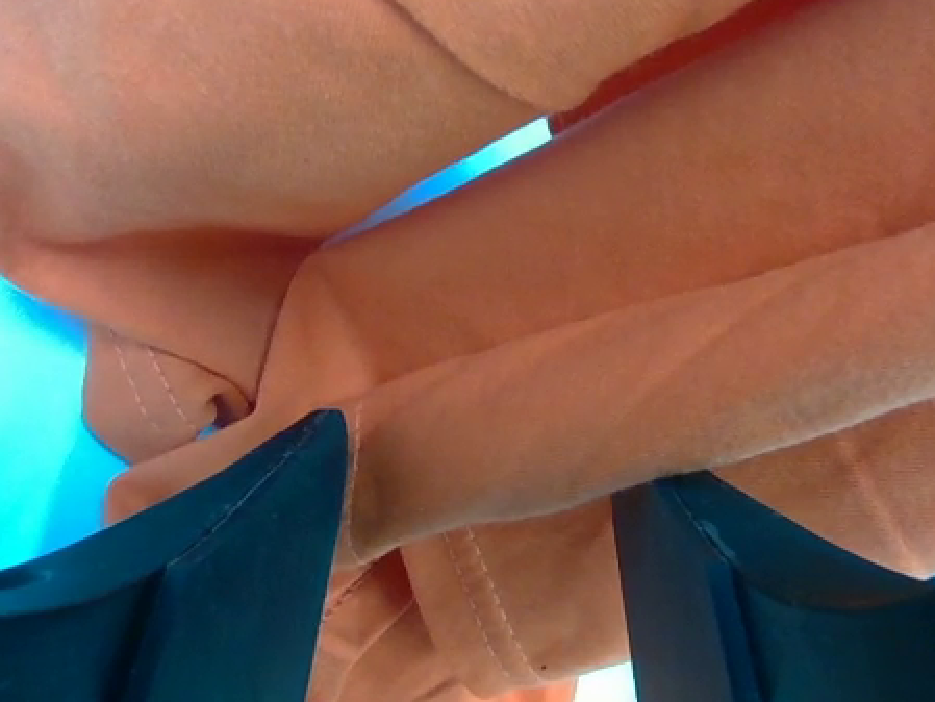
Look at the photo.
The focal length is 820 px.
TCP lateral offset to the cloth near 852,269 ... Right by 5 cm
